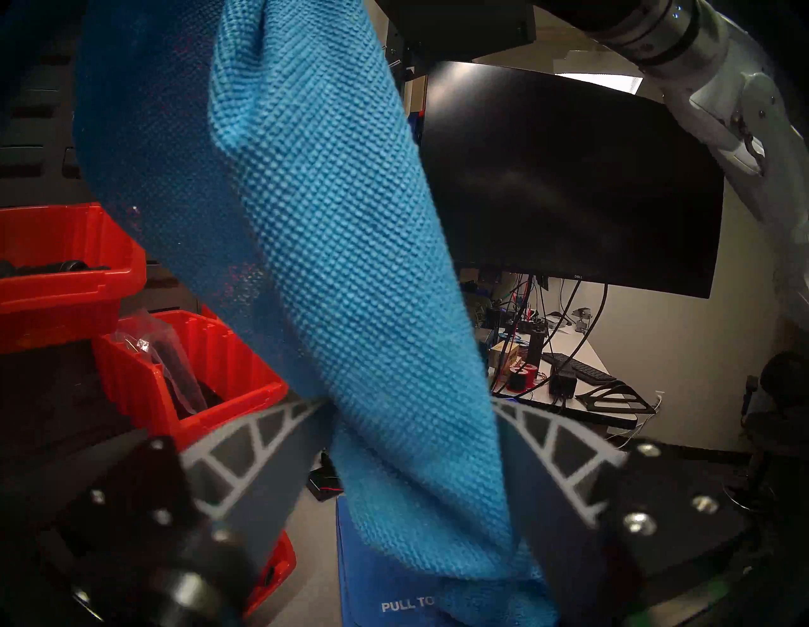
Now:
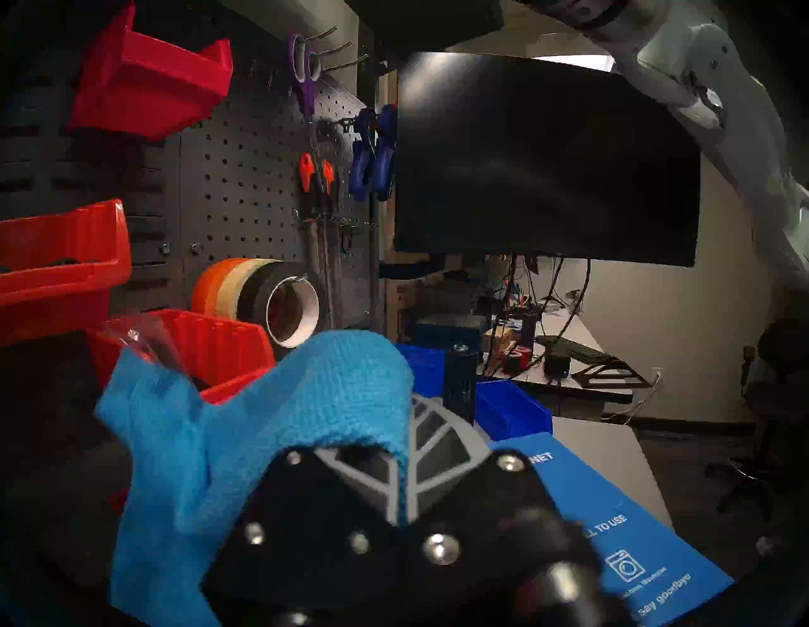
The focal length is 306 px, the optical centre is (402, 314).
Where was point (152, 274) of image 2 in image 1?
[161, 273]
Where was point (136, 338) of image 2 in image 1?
[145, 348]
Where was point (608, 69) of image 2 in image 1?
[634, 91]
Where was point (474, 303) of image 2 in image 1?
[482, 316]
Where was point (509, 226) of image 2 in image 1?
[528, 245]
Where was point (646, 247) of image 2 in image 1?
[664, 276]
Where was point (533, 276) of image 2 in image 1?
[543, 293]
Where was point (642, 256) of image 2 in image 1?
[659, 285]
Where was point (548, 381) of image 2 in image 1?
[552, 401]
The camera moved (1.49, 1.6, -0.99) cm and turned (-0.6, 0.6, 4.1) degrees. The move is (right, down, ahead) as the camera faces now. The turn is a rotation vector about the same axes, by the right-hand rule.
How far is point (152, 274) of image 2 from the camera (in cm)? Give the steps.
Same point in image 1: (161, 273)
Lens distortion: too large to triangulate
Depth by eye ≈ 29.8 cm
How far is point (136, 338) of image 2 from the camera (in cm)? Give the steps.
Same point in image 1: (145, 348)
Lens distortion: too large to triangulate
Depth by eye ≈ 18.5 cm
